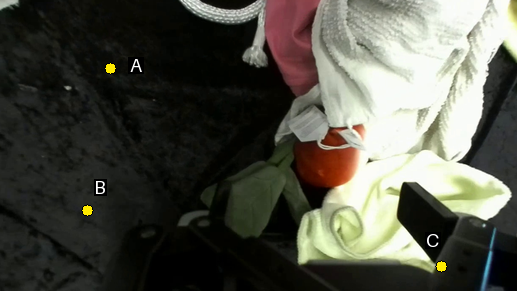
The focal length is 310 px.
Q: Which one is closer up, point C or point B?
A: Point C
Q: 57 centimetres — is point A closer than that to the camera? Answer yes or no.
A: Yes
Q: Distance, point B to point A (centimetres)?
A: ~13 centimetres
